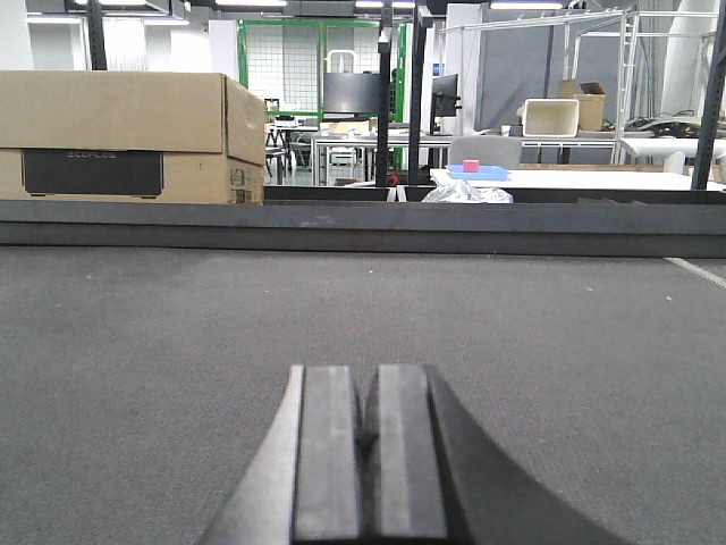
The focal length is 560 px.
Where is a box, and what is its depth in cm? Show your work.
Pixel: (140, 136)
Endpoints: (131, 199), (133, 73)
Size in the image = sqrt((133 - 131)^2 + (199 - 73)^2) = 126 px
Physical size ≈ 21.4 cm
Depth = focal length * physical size / size in the image = 560 * 21.4 / 126 = 95.1 cm
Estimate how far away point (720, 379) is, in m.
0.503
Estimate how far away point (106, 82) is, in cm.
95.9
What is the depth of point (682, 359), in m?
0.546
